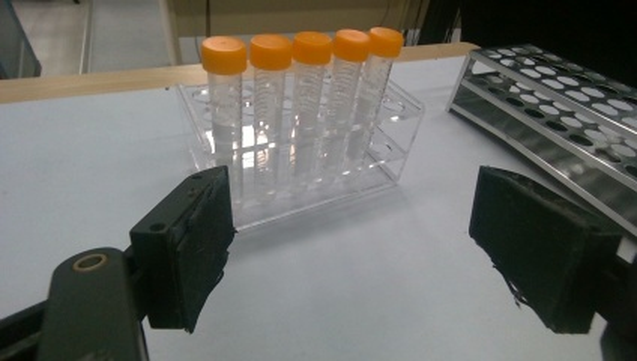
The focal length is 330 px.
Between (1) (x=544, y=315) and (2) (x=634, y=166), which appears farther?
(2) (x=634, y=166)

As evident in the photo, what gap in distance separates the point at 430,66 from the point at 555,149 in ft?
0.797

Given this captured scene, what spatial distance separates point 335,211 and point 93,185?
178mm

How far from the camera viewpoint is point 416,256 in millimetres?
221

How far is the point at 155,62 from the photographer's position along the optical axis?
6.380ft

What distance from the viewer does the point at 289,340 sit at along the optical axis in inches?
6.68

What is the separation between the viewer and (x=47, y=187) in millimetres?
229

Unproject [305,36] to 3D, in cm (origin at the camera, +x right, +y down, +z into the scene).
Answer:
(-0.6, -7.4, 16.9)

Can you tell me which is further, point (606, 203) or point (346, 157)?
point (606, 203)

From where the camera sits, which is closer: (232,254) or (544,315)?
(544,315)

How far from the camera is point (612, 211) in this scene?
258 millimetres

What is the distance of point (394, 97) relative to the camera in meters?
0.240

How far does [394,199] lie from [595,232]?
0.197m

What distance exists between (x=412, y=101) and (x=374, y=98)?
4.0 cm

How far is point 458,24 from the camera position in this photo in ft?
4.803

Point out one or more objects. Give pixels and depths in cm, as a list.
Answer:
- orange screw cap (223, 53): 14.4 cm

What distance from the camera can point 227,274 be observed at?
0.638ft

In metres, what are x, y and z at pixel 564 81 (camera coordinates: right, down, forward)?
(0.228, -0.090, 0.297)
